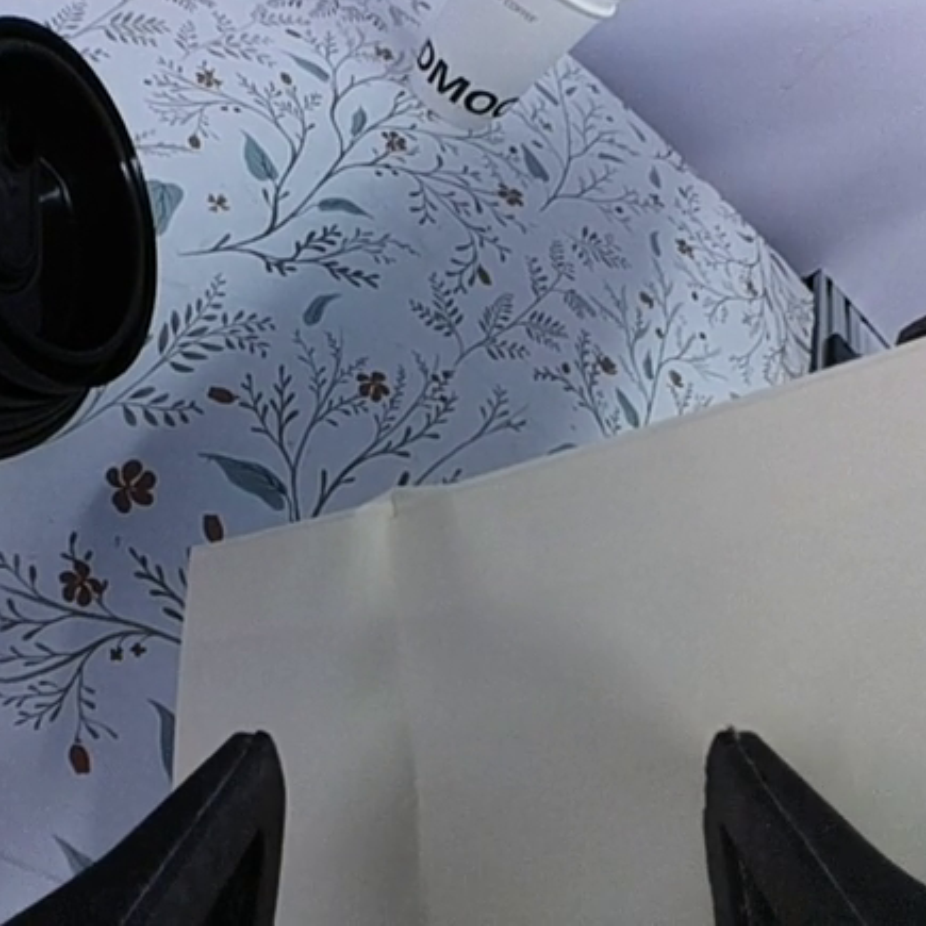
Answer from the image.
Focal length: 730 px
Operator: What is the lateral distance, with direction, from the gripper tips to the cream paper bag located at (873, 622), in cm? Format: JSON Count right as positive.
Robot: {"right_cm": 5.8}
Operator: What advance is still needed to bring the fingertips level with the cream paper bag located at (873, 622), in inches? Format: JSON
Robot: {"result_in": 0.5}
